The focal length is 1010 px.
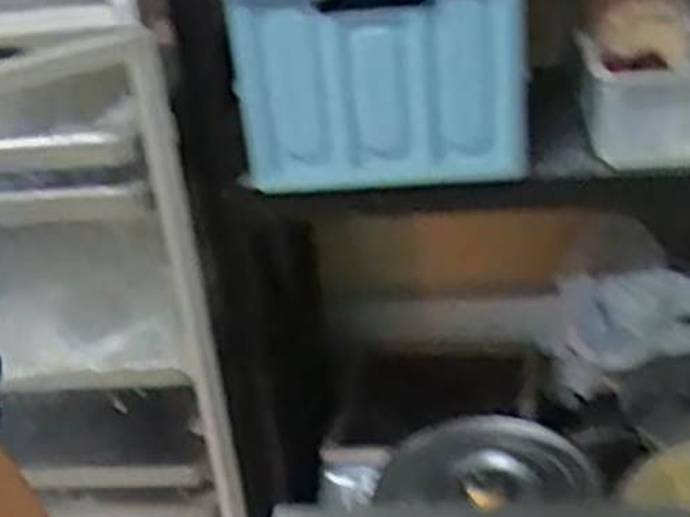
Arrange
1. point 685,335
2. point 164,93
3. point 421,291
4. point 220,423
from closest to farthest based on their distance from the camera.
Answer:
point 164,93, point 220,423, point 685,335, point 421,291

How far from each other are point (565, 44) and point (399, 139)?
1.233 feet

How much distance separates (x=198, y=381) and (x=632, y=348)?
0.789 m

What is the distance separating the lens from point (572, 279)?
72.21 inches

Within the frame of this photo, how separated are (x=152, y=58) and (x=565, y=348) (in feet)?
3.188

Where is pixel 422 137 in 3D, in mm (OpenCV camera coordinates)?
(104, -160, 1351)

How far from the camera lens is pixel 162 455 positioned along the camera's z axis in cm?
151.6

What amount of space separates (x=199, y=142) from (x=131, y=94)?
0.119 meters

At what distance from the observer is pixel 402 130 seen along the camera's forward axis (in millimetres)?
1345

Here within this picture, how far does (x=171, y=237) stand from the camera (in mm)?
1350

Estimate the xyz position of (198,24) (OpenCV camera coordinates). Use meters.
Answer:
(-0.191, -0.305, 1.358)

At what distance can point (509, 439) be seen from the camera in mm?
1474

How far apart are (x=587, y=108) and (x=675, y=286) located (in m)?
0.508

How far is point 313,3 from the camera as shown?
4.496 ft

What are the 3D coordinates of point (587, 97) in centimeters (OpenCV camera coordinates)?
(34.4, -22.9, 144.1)

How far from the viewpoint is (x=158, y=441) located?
1.512 meters

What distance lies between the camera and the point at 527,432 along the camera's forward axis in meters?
1.468

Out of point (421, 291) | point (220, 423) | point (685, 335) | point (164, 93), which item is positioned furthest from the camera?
point (421, 291)

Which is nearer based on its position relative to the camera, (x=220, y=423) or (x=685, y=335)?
(x=220, y=423)

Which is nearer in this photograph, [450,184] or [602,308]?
[450,184]

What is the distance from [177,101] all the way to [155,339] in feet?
1.072

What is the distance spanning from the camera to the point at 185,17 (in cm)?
135.0

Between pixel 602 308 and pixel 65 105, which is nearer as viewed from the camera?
pixel 65 105
